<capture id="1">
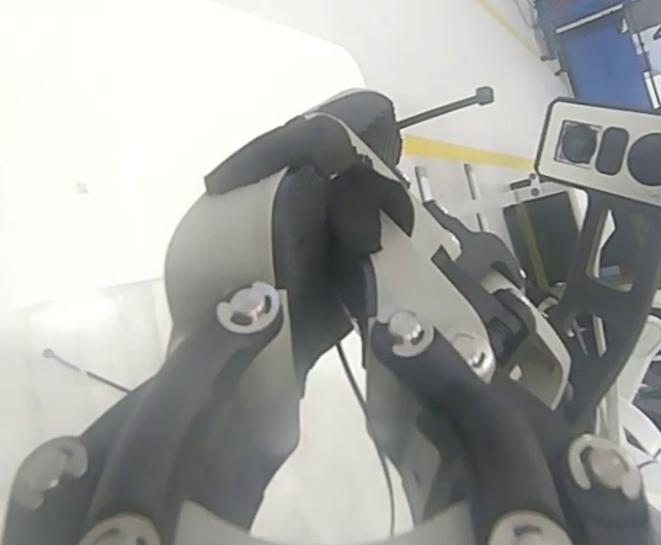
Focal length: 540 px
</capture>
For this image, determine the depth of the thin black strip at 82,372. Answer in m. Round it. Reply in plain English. That's 0.35 m.
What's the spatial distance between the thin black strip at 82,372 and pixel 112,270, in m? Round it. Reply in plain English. Close to 0.07 m.
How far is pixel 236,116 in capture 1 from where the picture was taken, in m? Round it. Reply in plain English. Looks like 0.51 m.
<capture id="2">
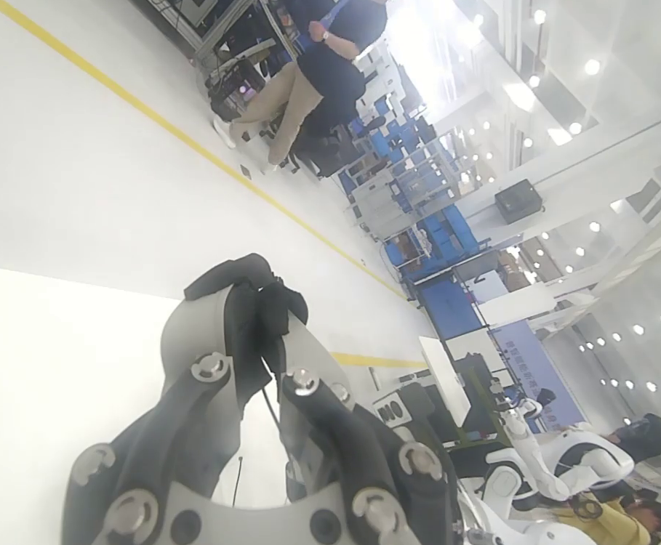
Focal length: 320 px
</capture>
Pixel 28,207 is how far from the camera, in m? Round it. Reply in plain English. I'd estimate 0.95 m.
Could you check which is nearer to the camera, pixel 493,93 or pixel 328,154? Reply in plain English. The closer one is pixel 328,154.
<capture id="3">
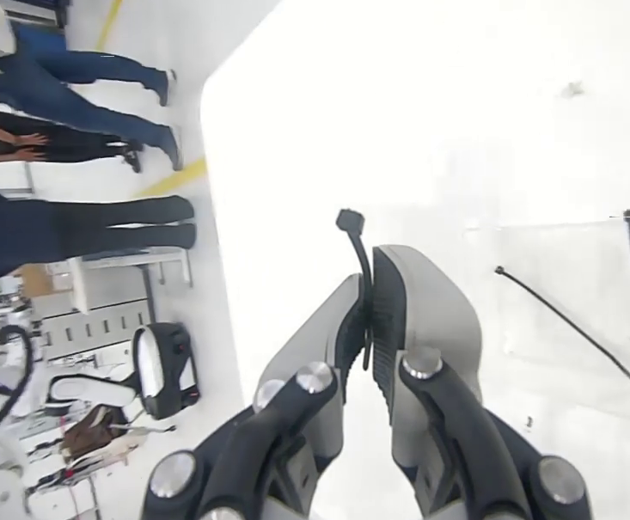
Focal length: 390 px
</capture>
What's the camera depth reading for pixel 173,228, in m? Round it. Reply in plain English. About 2.68 m from the camera.
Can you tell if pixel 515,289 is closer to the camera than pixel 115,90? yep
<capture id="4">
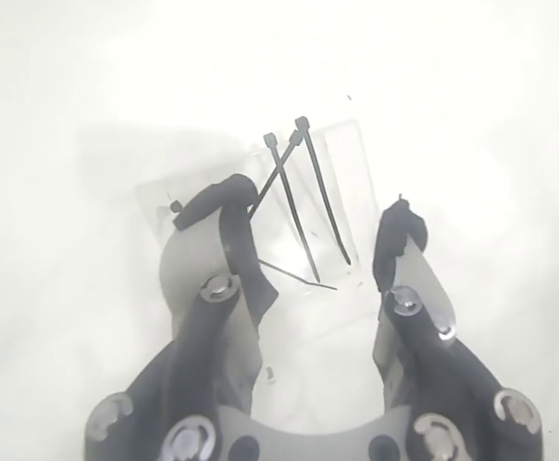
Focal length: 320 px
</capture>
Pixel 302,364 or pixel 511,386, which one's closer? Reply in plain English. Pixel 302,364 is closer to the camera.
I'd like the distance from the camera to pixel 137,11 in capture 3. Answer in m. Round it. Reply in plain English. I'd estimate 3.06 m.
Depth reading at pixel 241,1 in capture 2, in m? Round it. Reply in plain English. The camera is 2.63 m from pixel 241,1 in capture 2.
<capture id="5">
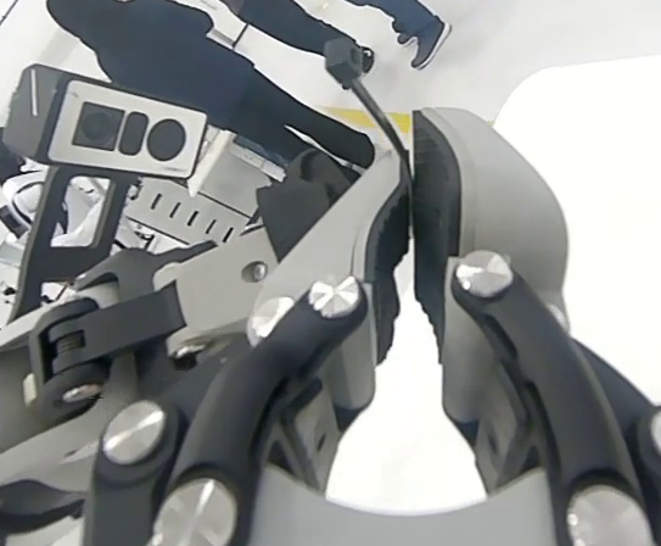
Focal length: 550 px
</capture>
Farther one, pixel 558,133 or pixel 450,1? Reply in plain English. The more distant is pixel 450,1.
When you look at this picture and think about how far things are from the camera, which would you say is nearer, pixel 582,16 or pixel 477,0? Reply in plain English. Pixel 582,16, I think.
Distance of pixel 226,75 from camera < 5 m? yep
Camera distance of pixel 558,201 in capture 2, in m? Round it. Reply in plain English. Roughly 6.75 m.
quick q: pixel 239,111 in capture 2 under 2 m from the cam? nope
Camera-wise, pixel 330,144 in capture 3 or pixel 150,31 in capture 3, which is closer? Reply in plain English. Closer: pixel 330,144 in capture 3
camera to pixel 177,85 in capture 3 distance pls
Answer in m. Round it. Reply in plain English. Looks like 2.69 m.
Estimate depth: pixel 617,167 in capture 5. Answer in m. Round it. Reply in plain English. Looks like 0.39 m.
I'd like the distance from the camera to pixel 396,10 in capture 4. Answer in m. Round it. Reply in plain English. Maybe 0.17 m.
